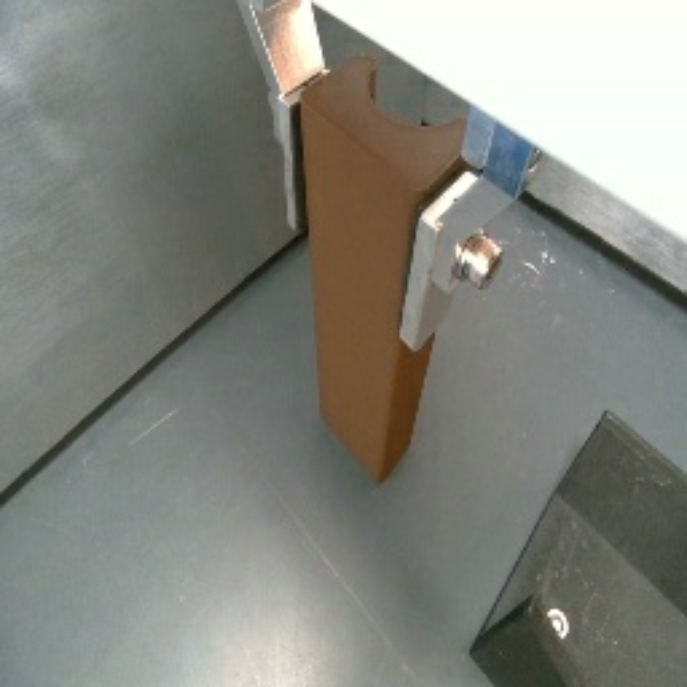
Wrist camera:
In this picture, how far from the camera is the spot at pixel (x=460, y=320)? Around 276 mm.
Tell me how far into the scene the spot at pixel (x=422, y=100) sits, measured from the camera. Maybe 357 mm.
Next: the spot at pixel (x=452, y=103) or the spot at pixel (x=127, y=425), which is closer to the camera? Should be the spot at pixel (x=127, y=425).
The spot at pixel (x=28, y=151) is further than the spot at pixel (x=323, y=92) by how much? The spot at pixel (x=28, y=151) sits 94 mm further back.
